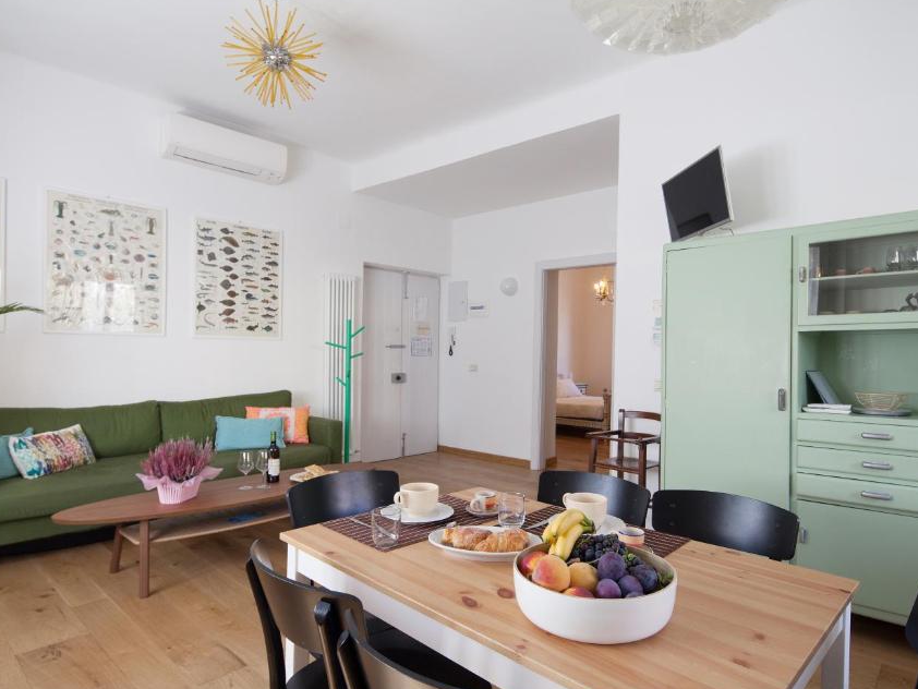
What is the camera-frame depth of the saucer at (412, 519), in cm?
158.3
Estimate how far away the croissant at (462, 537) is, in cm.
132.3
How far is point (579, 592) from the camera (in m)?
0.954
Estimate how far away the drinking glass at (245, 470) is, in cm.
326.6
